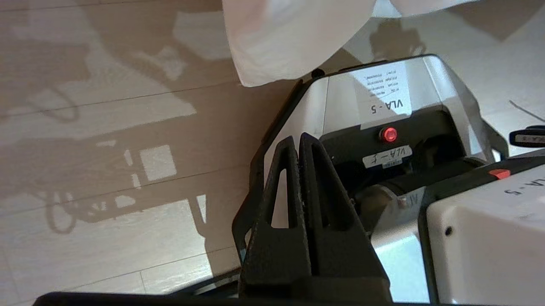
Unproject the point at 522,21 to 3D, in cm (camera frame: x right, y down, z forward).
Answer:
(73.8, -41.0, 83.2)

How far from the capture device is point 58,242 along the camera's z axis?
0.64 metres

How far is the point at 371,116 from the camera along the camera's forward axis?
0.47 metres

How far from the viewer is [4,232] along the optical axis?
0.61 meters

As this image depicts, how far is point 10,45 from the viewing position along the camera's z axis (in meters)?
0.53

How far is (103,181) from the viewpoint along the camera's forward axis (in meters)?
0.64

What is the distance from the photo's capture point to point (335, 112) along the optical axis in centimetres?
45.8

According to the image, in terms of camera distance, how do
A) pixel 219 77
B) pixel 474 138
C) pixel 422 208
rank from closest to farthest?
1. pixel 422 208
2. pixel 474 138
3. pixel 219 77

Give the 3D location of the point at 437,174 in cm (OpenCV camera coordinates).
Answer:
(22.8, 2.4, 38.9)

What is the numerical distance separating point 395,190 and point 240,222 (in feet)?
0.84

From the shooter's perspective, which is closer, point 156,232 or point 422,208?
point 422,208

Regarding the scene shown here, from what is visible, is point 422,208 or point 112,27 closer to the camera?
point 422,208

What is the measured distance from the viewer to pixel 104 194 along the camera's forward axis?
64.1 cm

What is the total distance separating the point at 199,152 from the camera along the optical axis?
2.204 ft

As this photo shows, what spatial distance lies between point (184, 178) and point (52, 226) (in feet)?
1.02

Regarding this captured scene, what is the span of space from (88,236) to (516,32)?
4.289 ft

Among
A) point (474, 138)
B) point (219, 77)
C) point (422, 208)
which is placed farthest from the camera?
point (219, 77)

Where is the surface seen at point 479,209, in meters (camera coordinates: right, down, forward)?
(0.184, 0.047, 0.250)

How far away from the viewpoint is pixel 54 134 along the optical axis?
59.6cm

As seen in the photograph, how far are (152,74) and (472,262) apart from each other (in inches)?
25.20

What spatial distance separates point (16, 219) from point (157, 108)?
394 mm

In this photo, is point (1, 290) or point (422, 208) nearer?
point (422, 208)

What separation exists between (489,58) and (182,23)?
34.11 inches
